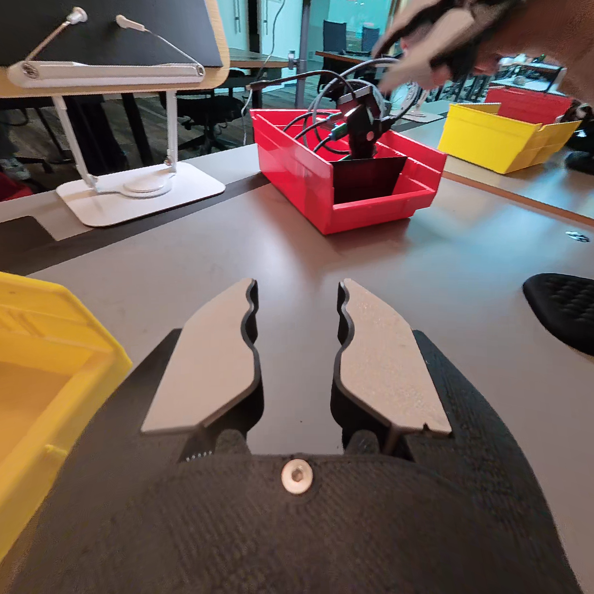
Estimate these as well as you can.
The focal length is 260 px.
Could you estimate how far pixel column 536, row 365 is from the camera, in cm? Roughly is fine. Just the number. 26
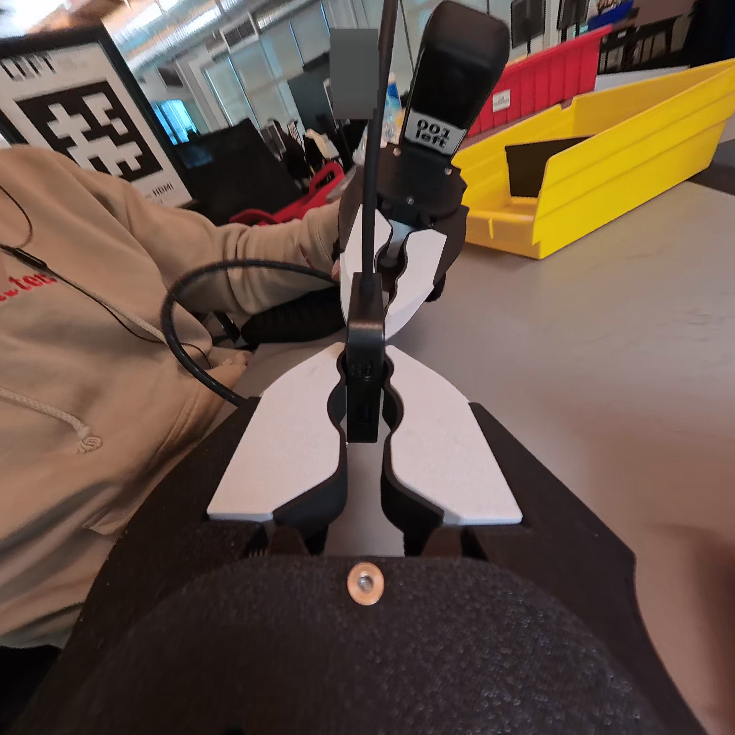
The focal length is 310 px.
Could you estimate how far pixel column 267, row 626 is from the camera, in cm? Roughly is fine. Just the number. 4
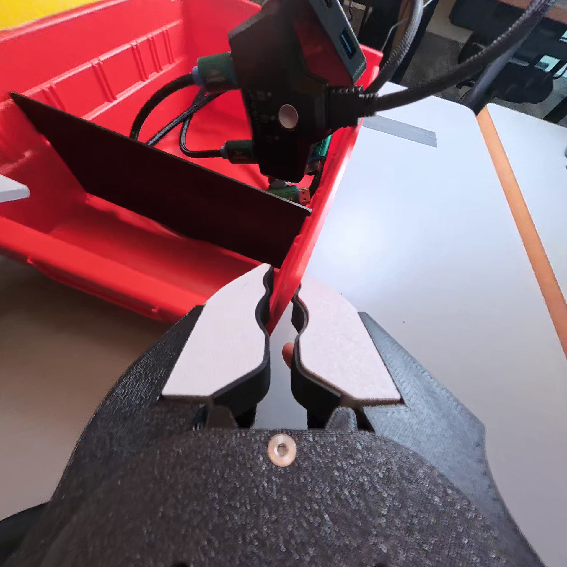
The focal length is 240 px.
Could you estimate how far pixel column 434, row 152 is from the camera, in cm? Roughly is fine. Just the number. 36
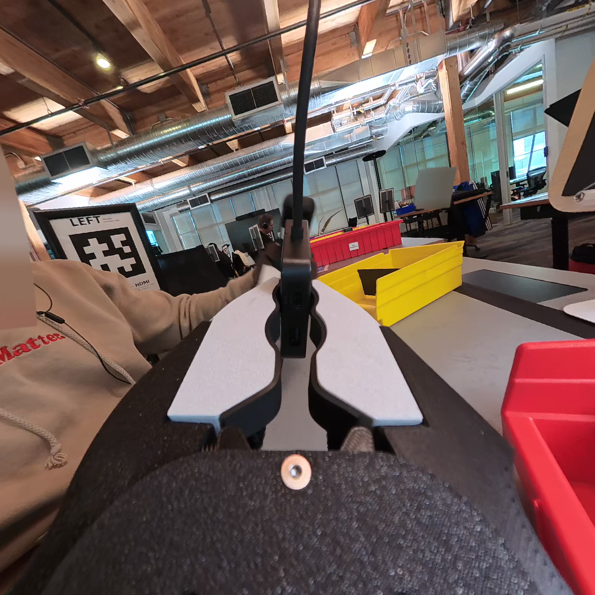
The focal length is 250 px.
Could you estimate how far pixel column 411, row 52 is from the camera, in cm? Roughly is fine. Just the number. 320
